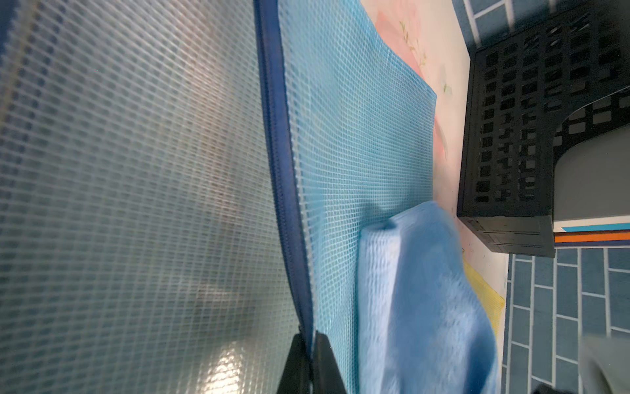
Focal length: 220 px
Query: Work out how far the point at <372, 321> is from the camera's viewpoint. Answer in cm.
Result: 13.9 cm.
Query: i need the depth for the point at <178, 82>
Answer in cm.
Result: 8.2 cm.
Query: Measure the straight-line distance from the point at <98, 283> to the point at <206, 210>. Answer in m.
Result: 0.038 m.
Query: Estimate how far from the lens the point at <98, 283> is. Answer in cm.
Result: 6.9 cm.
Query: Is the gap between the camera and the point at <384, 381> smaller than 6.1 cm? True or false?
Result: False.
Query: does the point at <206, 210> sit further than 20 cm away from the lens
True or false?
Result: False.
